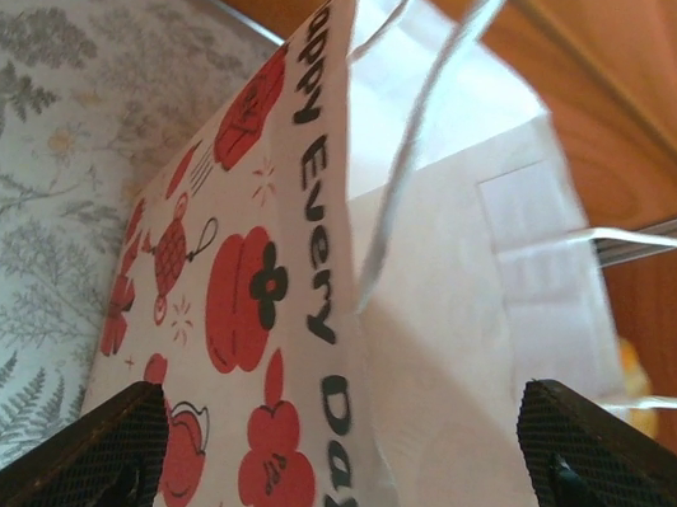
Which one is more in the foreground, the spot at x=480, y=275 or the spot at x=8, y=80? spot at x=480, y=275
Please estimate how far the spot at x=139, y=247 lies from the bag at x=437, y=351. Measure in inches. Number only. 7.2
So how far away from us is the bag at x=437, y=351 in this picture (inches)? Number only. 11.3
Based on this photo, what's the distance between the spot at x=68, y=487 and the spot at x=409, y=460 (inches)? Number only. 9.6
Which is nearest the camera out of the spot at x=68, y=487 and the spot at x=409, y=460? spot at x=68, y=487
